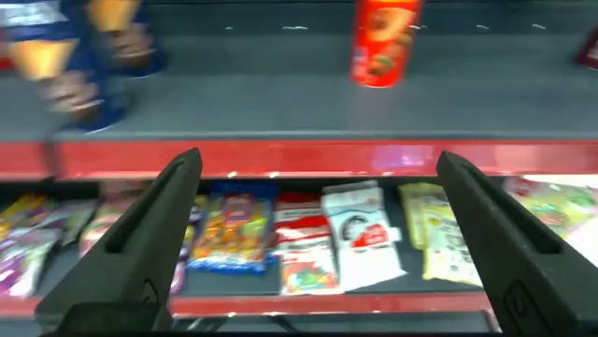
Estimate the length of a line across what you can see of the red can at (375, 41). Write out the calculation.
Actual size ≈ 6.5 cm
Edge pixels: (356, 39), (410, 45)
Size in pixels = √((410 - 356)² + (45 - 39)²) = 54 px
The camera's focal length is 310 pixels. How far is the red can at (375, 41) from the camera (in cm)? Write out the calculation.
Depth = focal length · actual size / size in pixels = 310 · 6.5 / 54 = 37.3 cm
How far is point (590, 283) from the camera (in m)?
0.069
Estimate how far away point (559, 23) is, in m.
0.534
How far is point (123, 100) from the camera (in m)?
0.363
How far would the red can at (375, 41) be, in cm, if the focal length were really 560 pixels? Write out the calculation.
Depth = focal length · actual size / size in pixels = 560 · 6.5 / 54 = 67.4 cm
